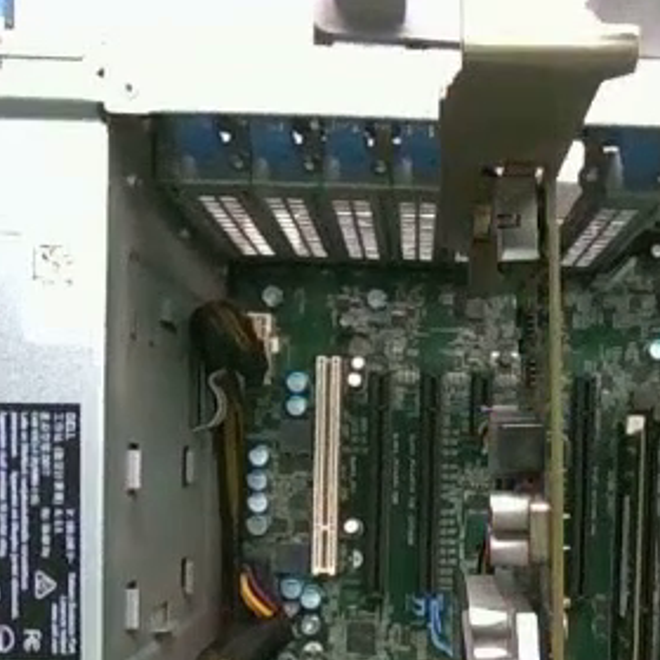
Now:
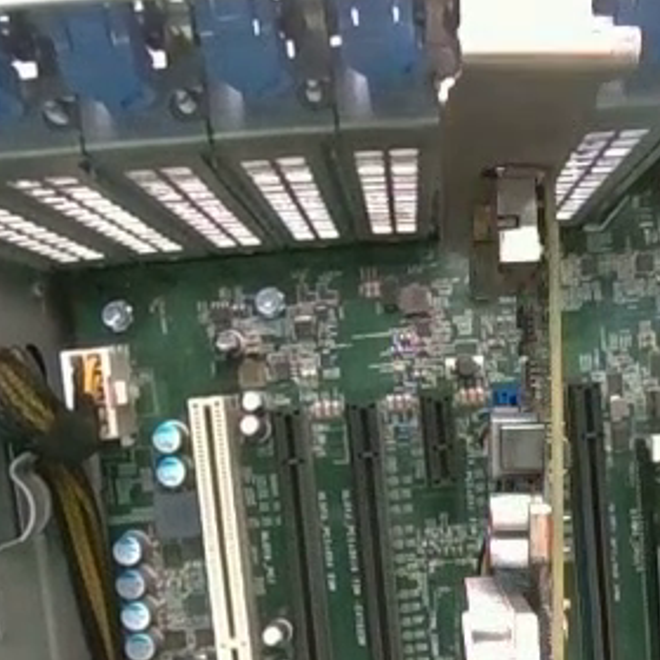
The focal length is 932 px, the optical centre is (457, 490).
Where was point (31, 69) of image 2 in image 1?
[300, 139]
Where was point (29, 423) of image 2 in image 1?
[237, 346]
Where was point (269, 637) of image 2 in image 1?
[349, 527]
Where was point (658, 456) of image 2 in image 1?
[630, 430]
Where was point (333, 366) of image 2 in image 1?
[414, 348]
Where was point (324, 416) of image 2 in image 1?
[403, 381]
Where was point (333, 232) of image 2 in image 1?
[428, 256]
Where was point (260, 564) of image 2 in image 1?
[347, 479]
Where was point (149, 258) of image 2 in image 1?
[301, 259]
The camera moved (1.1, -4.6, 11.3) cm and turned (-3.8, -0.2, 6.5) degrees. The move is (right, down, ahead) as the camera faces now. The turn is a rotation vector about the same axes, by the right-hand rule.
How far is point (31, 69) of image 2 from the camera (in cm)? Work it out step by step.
Match in image 1: (300, 139)
Lens distortion: small
With the camera's turn undone = (300, 139) rotated by (3.8, 0.2, -6.5) degrees = (256, 88)
Disparity in x = 256 - 31 = 225 px
Pixels from centre = 256 - 457 = -201 px
Depth = (focal length × move right - pixels from centre × move ahead) / disparity = (932 × 1.1 - (-201) × 11.3) / 225 = (1025.2 - (-2271.3)) / 225 = 3296.5 / 225 = 14.7 cm
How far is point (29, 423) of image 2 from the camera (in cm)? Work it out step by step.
Match in image 1: (237, 346)
Lens distortion: small
With the camera's turn undone = (237, 346) rotated by (3.8, 0.2, -6.5) degrees = (219, 308)
Disparity in x = 219 - 29 = 190 px
Pixels from centre = 219 - 457 = -238 px
Depth = (focal length × move right - pixels from centre × move ahead) / disparity = (932 × 1.1 - (-238) × 11.3) / 190 = (1025.2 - (-2689.4)) / 190 = 3714.6 / 190 = 19.6 cm
